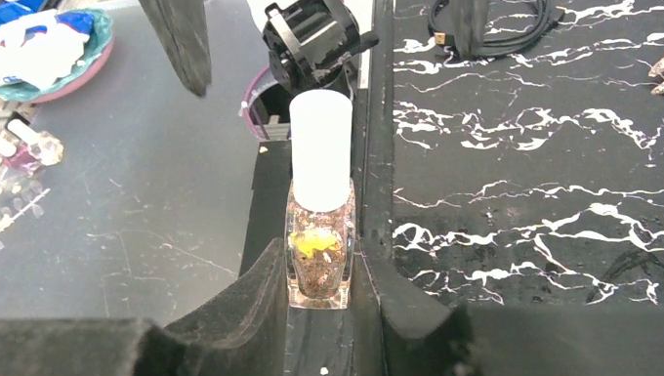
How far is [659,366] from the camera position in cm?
3.2

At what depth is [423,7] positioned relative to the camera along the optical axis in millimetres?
555

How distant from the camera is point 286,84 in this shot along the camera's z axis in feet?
1.350

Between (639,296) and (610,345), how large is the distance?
0.375 meters

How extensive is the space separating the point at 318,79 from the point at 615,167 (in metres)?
0.284

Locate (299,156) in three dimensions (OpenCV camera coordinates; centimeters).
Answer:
(-0.8, -0.8, 10.7)

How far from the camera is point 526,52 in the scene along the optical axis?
0.478 m

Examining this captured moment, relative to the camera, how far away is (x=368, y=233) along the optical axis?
1.358 ft

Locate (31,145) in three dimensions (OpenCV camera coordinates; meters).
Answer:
(-0.385, -0.055, 0.534)

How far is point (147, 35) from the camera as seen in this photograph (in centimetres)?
66.5

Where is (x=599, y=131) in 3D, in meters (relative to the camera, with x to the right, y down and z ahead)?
(0.258, -0.055, 0.409)

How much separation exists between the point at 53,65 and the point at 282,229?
441 millimetres

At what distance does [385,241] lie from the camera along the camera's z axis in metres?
0.406

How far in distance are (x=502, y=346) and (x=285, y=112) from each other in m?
0.496

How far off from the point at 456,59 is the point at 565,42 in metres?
0.119

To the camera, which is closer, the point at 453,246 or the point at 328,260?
the point at 328,260

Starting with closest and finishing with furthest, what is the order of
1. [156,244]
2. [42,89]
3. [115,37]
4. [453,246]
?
[453,246] < [156,244] < [42,89] < [115,37]

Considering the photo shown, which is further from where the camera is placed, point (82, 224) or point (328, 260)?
point (82, 224)

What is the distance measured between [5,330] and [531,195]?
0.414 meters

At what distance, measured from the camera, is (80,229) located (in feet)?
1.614

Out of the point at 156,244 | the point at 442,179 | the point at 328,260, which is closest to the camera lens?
the point at 328,260

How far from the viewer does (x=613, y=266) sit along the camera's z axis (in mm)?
345
